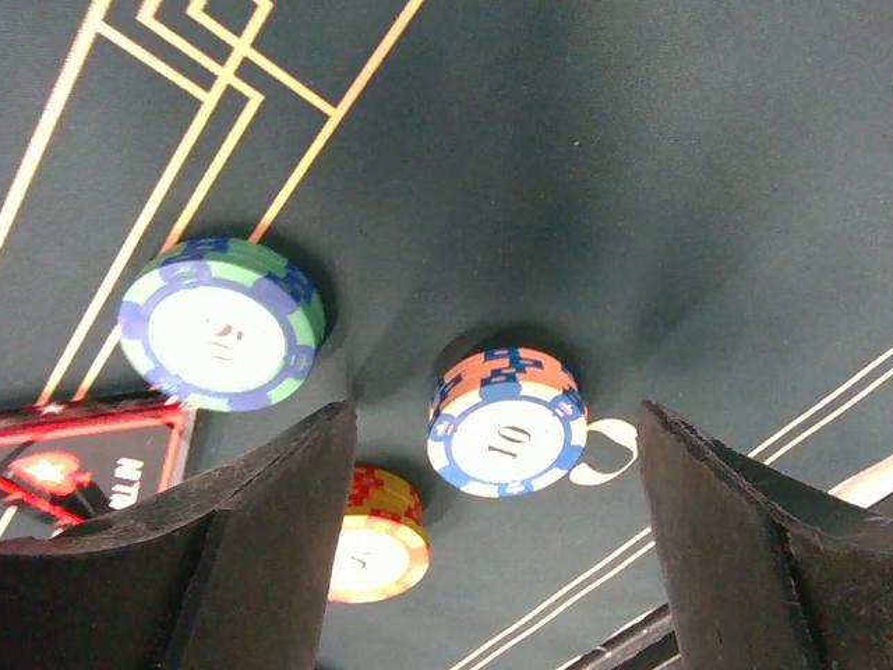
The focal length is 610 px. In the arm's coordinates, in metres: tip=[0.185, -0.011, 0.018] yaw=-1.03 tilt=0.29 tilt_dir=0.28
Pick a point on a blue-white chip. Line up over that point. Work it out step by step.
Blue-white chip: at (508, 433)
Spot straight below the gripper: (492, 444)
Gap right in the image ~ 0.004 m
Gap up in the image ~ 0.003 m
Image right, in the arm's axes = (cos(yaw), sin(yaw)) = (cos(-1.03), sin(-1.03)) = (0.515, -0.857)
Image up, in the arm's axes = (-sin(yaw), cos(yaw)) = (0.857, 0.515)
Move = gap right * image right + gap up * image up = 0.004 * (0.515, -0.857) + 0.003 * (0.857, 0.515) = (0.005, -0.002) m
Goal = tip + move = (0.185, -0.011) + (0.005, -0.002) = (0.190, -0.013) m
Length of the move = sqrt(0.005**2 + (-0.002)**2) = 0.005 m
Lined up before the move (within 0.02 m)? 0.005 < 0.02, so yes
